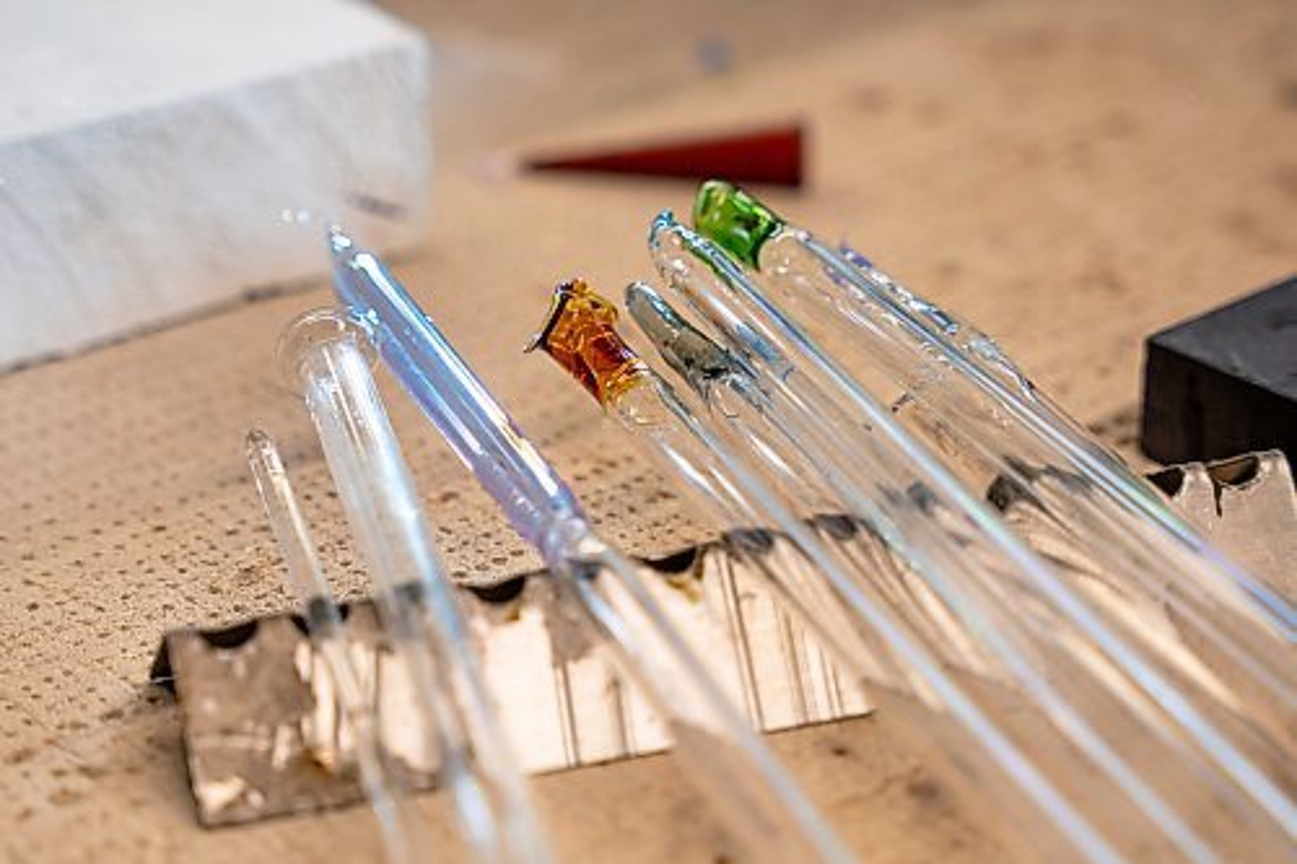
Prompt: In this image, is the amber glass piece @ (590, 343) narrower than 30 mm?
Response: yes

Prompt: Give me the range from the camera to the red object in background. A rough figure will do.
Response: approx. 695 mm

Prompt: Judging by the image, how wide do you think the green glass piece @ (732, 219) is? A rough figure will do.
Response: approx. 10 mm

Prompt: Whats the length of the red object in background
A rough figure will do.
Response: approx. 62 mm

